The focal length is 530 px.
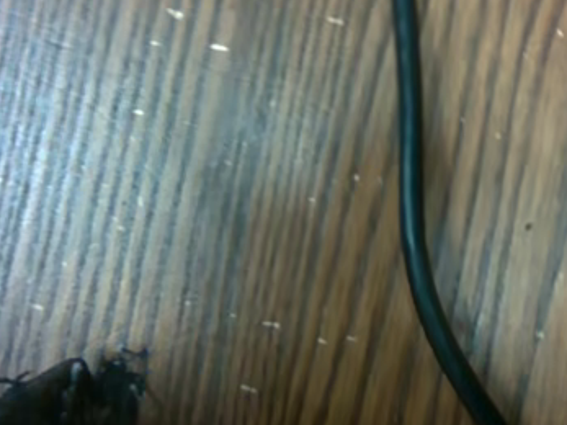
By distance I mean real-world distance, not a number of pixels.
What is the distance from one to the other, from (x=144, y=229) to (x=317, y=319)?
0.122ft

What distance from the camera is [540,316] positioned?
9.6 cm

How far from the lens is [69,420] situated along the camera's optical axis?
0.09m

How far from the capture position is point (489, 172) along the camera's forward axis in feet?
0.32

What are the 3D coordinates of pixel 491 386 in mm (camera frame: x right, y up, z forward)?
(39, -33, 97)

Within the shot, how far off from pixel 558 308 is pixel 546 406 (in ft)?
0.06

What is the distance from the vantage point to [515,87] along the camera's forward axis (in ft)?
0.32

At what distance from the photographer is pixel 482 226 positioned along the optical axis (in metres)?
0.10

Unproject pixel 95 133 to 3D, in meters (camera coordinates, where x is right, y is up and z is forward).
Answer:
(-0.035, 0.015, 0.106)

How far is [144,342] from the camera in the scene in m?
0.10

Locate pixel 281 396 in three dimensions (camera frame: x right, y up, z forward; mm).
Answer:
(0, -35, 102)

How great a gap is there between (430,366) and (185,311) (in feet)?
0.16

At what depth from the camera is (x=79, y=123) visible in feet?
0.35

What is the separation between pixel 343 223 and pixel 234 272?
0.02 m

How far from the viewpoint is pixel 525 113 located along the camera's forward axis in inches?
3.79

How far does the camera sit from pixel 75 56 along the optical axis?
10.7 centimetres

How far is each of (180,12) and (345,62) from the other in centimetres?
3.4

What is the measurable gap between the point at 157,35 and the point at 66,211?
38 millimetres
